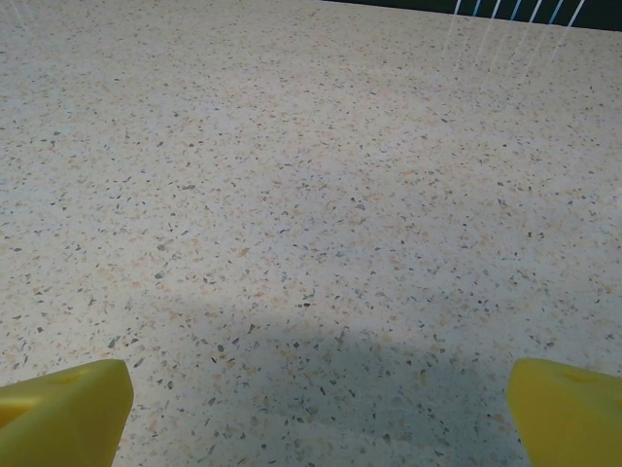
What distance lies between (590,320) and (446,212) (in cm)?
8.7

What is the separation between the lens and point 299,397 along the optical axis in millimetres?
155

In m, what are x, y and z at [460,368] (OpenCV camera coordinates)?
(0.064, 0.057, 0.164)

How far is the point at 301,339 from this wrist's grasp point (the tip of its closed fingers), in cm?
7.8

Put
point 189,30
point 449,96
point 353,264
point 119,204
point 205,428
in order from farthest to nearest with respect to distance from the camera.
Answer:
1. point 189,30
2. point 449,96
3. point 119,204
4. point 353,264
5. point 205,428

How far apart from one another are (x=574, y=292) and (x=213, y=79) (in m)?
0.28

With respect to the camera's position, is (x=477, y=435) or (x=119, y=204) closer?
(x=477, y=435)

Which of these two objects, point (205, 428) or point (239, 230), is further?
point (239, 230)

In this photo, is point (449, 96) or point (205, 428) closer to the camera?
point (205, 428)

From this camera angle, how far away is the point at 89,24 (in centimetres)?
34.7

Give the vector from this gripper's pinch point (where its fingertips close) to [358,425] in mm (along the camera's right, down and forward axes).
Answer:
(17, 39, 56)

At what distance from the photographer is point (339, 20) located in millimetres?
365

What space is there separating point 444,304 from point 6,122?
0.30 metres

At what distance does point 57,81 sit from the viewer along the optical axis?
290 millimetres

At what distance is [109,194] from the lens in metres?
0.22

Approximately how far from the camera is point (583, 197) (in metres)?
0.23

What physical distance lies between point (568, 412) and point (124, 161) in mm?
249

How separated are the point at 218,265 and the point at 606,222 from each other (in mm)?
220

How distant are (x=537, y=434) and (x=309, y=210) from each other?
155 millimetres

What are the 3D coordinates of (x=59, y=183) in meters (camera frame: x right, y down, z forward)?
(-0.150, -0.032, 0.224)

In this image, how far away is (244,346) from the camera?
0.17m

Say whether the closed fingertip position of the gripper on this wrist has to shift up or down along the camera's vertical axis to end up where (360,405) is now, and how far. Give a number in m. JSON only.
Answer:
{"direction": "down", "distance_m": 0.033}

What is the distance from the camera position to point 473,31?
0.36 meters

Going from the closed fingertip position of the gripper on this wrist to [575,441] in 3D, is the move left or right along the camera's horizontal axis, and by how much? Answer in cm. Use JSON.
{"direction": "right", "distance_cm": 4.8}

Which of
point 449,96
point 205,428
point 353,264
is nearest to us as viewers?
point 205,428

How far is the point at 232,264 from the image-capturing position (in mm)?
193

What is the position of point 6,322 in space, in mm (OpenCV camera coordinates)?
(-139, 39, 171)
